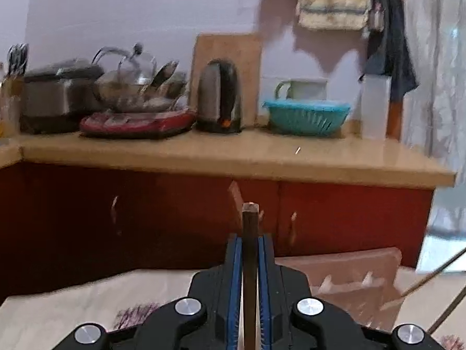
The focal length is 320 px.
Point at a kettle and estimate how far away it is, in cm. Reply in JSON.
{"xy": [219, 95], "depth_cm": 92.9}
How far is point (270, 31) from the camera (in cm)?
113.7
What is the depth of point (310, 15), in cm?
104.9
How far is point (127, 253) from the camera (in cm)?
76.8
